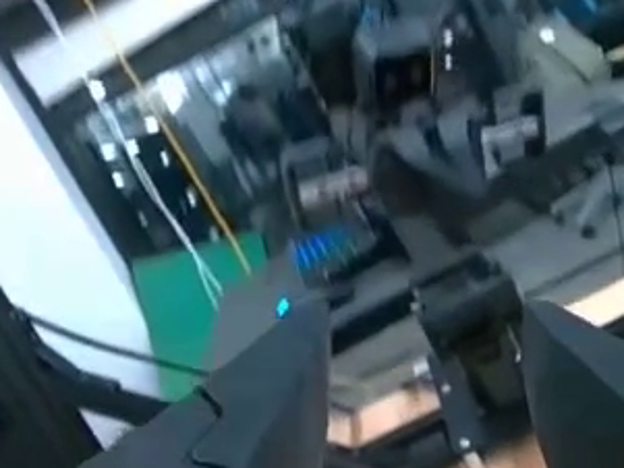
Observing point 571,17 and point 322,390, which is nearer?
point 322,390

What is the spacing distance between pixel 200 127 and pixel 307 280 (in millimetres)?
3104

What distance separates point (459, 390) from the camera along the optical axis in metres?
0.658

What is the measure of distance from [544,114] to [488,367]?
0.794ft

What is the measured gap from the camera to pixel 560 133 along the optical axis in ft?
3.160

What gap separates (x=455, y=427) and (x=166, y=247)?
3.614 metres

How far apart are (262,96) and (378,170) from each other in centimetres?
370.1

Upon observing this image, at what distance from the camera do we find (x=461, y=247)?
62.7cm

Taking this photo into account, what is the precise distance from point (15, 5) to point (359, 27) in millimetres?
3971

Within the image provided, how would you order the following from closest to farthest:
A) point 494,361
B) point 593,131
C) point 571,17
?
1. point 494,361
2. point 593,131
3. point 571,17

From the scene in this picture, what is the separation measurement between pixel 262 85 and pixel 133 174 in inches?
36.15

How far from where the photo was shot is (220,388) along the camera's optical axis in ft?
0.249

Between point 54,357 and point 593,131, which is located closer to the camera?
point 54,357

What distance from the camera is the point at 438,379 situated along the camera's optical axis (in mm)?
710

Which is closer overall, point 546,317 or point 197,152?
point 546,317

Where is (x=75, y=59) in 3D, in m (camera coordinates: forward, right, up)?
(3.941, -1.350, 1.010)

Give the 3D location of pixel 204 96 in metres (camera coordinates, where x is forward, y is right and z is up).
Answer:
(4.017, -0.630, 0.819)

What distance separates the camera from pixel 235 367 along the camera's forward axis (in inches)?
3.23

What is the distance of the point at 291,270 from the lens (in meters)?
1.329

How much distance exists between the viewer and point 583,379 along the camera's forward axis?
0.257 feet

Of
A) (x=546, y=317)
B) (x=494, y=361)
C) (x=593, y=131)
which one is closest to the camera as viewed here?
(x=546, y=317)

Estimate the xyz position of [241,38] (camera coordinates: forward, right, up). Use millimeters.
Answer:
(3966, -408, 1156)

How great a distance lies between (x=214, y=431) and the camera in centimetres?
6.6
